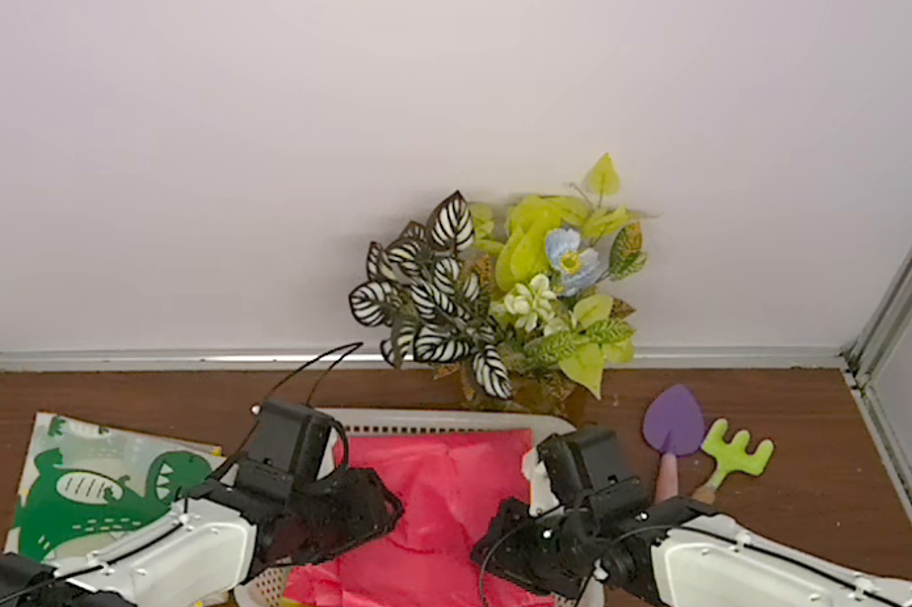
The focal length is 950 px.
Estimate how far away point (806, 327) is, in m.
1.224
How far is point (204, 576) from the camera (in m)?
0.661
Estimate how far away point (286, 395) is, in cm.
79.7
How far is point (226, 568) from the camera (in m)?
0.686
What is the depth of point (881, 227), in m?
1.090
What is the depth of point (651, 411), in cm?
116.8
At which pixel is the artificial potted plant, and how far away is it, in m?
(522, 299), 0.960 m
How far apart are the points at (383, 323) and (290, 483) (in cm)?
26.7
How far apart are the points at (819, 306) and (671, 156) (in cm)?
32.3
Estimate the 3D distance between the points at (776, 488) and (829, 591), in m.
0.584
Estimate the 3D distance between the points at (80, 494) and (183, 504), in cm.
36.1
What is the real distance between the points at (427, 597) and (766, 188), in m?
0.594
